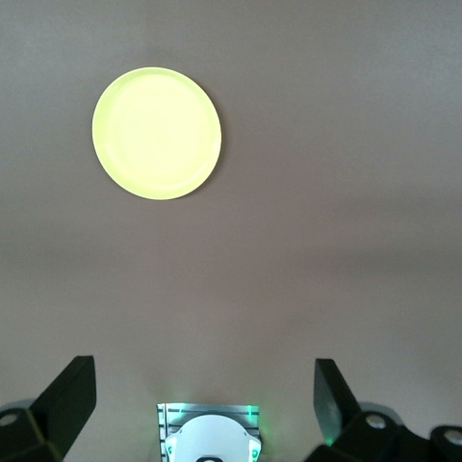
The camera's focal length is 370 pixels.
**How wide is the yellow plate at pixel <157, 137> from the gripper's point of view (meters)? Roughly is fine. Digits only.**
0.19

